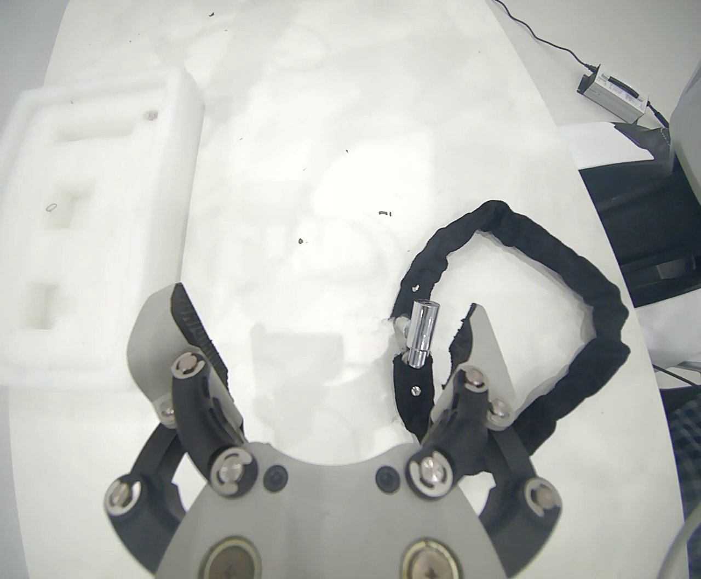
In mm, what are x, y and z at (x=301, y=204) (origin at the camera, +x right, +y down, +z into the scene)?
(-32, -86, 250)

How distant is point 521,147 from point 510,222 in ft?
0.366

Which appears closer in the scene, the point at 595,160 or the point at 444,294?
the point at 444,294

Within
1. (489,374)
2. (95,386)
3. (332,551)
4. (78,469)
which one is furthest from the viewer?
(78,469)

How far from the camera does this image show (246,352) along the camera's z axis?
222mm

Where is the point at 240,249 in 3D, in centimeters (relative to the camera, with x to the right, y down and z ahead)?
(-8.8, -4.2, 24.2)

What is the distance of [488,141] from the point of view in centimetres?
26.1

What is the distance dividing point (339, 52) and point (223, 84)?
0.138m

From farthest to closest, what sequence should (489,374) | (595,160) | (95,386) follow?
1. (595,160)
2. (95,386)
3. (489,374)

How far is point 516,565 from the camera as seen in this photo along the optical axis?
0.168ft

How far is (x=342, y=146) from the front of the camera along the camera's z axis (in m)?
0.264

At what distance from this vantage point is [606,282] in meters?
0.199

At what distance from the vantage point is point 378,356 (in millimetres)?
218

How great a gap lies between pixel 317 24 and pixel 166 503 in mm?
453

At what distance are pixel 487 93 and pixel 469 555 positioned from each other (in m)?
0.382

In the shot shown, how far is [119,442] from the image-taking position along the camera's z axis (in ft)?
0.671

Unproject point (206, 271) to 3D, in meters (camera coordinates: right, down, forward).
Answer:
(-0.118, -0.021, 0.238)

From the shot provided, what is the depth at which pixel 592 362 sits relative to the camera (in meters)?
0.196

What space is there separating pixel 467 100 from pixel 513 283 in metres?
0.206

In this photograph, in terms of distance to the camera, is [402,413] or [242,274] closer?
[402,413]

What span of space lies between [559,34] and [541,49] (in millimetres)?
180

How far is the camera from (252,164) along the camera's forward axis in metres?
0.261

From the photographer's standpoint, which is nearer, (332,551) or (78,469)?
(332,551)
